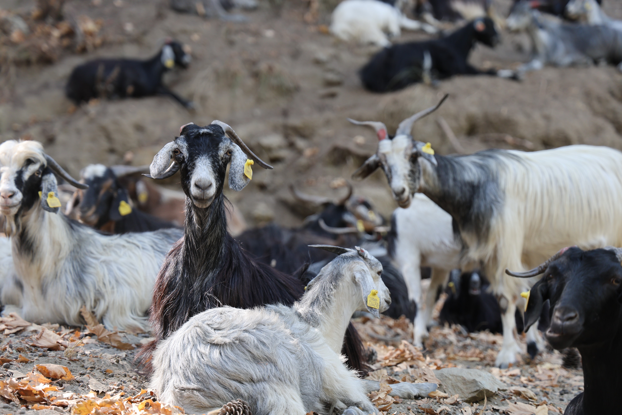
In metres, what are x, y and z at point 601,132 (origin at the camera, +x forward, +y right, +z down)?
(22.72, 5.61, -1.44)

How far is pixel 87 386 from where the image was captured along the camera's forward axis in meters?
7.20

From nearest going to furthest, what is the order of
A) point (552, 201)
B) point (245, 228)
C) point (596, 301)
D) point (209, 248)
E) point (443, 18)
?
point (596, 301) → point (209, 248) → point (552, 201) → point (245, 228) → point (443, 18)

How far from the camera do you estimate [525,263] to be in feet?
40.8

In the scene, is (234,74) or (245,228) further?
(234,74)

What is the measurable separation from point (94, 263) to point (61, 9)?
16.6 meters

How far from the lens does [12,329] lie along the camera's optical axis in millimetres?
9148

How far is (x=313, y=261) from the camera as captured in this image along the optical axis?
14312 millimetres

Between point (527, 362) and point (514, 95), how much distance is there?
1287 cm

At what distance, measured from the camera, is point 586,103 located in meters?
23.7

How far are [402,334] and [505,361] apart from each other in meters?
2.32

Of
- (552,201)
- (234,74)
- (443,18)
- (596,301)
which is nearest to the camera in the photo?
(596,301)

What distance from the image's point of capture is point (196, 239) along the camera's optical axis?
7.52 m

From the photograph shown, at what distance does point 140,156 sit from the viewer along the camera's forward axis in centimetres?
2189

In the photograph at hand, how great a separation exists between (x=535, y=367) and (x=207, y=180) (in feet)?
16.3

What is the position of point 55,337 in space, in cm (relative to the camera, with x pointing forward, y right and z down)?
(878, -191, 97)

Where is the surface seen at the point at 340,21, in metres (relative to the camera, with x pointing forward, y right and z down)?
(29.39, 0.73, -4.65)

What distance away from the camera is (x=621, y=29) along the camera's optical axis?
26.3 m

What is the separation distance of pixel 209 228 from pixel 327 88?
1918 cm

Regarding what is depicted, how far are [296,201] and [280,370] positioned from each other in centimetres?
1646

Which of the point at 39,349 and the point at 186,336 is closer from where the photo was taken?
the point at 186,336

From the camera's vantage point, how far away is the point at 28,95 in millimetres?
24250

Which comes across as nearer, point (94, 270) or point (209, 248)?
point (209, 248)
